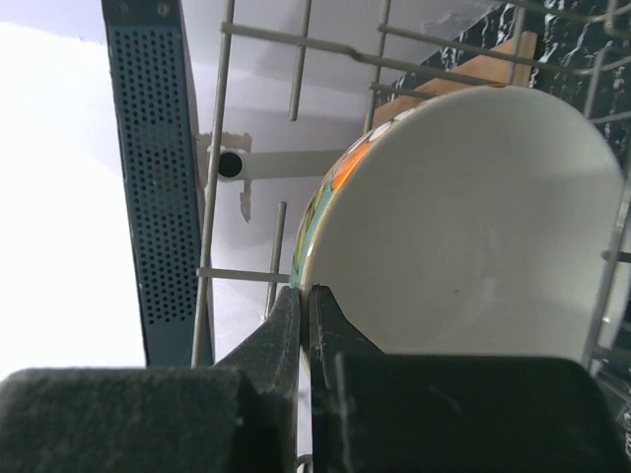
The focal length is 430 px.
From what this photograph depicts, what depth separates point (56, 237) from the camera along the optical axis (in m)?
0.728

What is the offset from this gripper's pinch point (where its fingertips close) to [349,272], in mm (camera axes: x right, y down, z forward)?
(16, -6, 24)

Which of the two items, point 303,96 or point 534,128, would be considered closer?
point 534,128

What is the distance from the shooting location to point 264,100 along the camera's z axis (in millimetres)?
788

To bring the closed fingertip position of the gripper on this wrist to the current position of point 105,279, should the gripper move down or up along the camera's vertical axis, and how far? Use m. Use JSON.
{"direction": "down", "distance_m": 0.056}

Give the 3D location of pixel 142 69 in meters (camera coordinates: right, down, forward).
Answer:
(-0.105, -0.102, 0.259)

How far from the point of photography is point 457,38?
1.609 feet

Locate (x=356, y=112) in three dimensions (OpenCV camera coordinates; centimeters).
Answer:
(7.9, -23.8, 82.6)

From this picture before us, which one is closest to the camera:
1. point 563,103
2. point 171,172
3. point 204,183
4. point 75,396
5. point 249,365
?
point 75,396

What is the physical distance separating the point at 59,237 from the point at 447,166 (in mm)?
743

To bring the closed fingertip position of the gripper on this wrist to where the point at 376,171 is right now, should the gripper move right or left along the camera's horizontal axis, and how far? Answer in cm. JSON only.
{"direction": "right", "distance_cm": 2.5}

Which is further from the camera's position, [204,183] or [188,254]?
[204,183]

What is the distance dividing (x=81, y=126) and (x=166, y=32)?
0.548 metres

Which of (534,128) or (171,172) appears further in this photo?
(171,172)

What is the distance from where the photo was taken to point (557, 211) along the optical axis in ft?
0.610

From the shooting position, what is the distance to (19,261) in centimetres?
71.8

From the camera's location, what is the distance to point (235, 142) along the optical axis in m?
0.479

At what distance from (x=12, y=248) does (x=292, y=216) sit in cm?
48.2

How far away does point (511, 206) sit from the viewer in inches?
7.45

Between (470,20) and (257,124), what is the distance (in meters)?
0.432

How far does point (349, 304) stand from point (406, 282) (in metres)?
0.031

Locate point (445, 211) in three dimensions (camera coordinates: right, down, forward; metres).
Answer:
(0.057, -0.011, 0.187)

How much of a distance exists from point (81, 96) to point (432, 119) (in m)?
0.726

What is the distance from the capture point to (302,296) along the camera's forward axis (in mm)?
135

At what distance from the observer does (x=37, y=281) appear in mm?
729

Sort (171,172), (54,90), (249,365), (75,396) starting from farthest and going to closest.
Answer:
(54,90) → (171,172) → (249,365) → (75,396)

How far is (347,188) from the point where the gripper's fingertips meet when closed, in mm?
40
